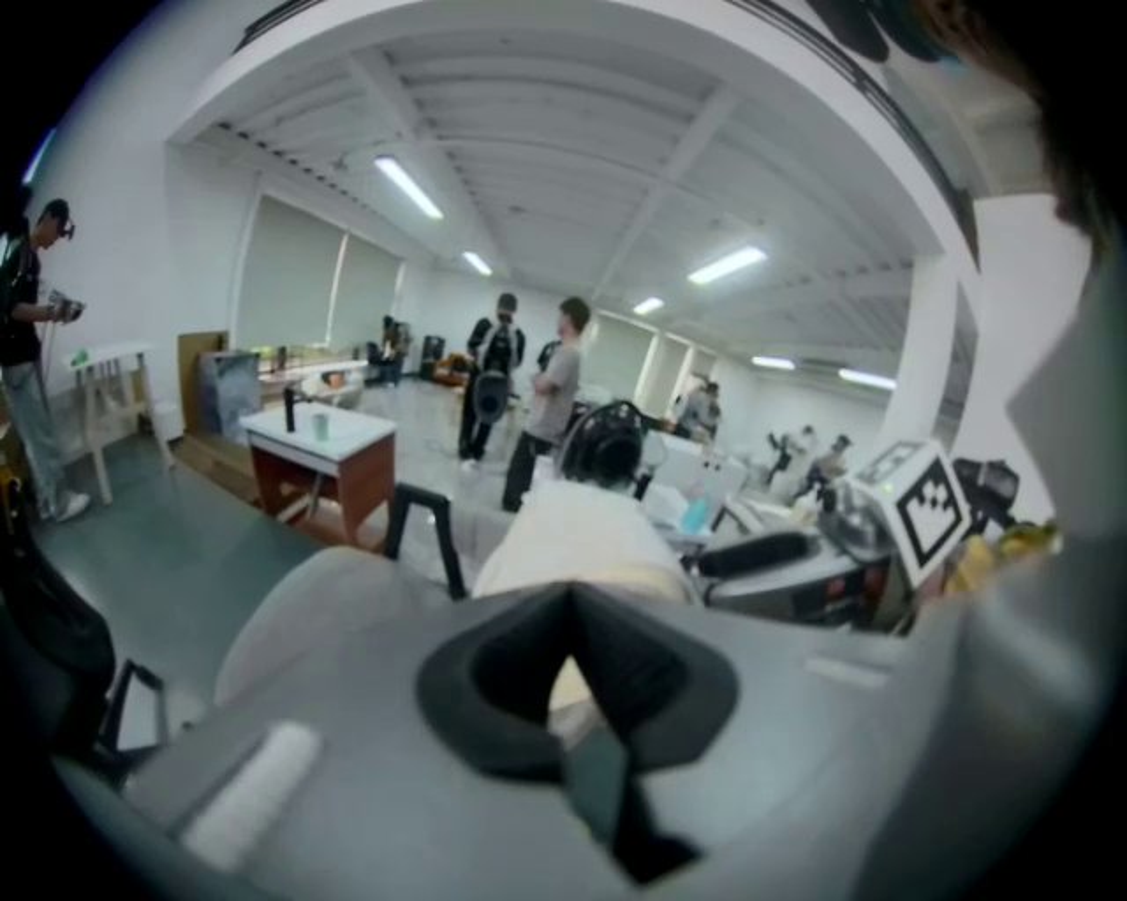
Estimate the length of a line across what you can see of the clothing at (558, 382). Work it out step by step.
Real size ~ 57.8 cm
Edge pixels: (543, 438), (568, 345)
Apparent size = sqrt((568 - 543)**2 + (438 - 345)**2) = 96 px
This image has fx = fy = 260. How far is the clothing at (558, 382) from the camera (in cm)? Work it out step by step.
Depth = focal length * real size / apparent size = 260 * 57.8 / 96 = 156.5 cm
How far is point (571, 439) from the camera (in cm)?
89.0
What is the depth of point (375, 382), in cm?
420.8
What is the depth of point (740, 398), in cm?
497.1
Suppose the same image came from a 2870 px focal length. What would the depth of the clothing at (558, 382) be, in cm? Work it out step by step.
Depth = focal length * real size / apparent size = 2870 * 57.8 / 96 = 1728.0 cm
